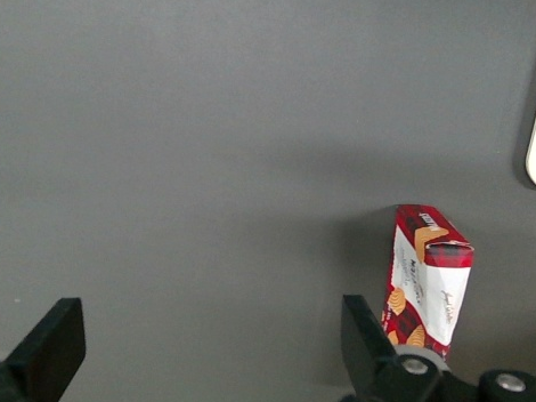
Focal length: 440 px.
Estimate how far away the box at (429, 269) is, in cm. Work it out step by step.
Real size ≈ 13.2 cm
Endpoints: (419, 345), (438, 211)
Size in the image = √((438 - 419)² + (345 - 211)²) = 135 px
Distance from the camera = focal length · real size / size in the image = 440 · 13.2 / 135 = 43.0 cm
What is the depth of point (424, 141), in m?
0.47
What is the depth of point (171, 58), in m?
0.47
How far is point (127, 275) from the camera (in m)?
0.54
